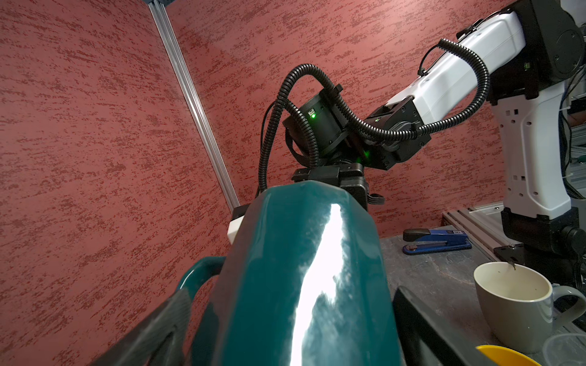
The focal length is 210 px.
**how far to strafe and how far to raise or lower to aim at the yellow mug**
Translate 25.6cm right and 19.2cm down.

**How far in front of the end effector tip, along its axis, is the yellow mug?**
6.7cm more.

